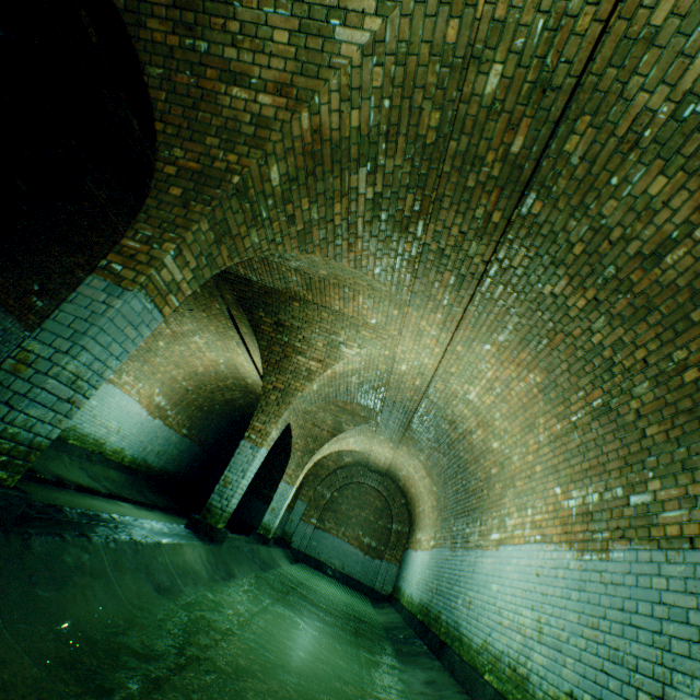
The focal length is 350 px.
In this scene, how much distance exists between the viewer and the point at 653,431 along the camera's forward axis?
10.1 ft

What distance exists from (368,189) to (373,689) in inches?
230

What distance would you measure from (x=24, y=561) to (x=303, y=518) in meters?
14.3

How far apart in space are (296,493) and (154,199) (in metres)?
14.9

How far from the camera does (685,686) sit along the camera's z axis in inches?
86.0

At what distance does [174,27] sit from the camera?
10.4 feet

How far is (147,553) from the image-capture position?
388 centimetres

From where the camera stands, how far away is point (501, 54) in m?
2.64

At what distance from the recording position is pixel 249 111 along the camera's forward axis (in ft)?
10.4

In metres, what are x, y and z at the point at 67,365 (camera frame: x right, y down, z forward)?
(-2.07, 0.12, 2.56)

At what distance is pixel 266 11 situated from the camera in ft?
9.50

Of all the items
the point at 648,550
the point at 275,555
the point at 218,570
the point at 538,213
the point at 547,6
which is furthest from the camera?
the point at 275,555

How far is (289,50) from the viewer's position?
9.69 feet

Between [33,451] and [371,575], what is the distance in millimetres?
15273

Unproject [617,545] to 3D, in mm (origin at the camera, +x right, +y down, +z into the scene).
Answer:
(2403, 1754, 3145)

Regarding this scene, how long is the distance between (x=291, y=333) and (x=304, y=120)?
4666 mm

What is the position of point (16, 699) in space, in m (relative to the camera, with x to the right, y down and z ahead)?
(-1.55, 1.63, 1.63)

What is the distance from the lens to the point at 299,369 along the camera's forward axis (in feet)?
24.7

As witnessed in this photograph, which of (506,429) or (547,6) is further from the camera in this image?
(506,429)

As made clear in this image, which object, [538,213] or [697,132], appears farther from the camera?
[538,213]

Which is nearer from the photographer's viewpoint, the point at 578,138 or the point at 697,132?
the point at 697,132

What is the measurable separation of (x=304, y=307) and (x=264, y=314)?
3.47ft

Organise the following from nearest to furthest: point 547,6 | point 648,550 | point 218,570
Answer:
point 547,6
point 648,550
point 218,570
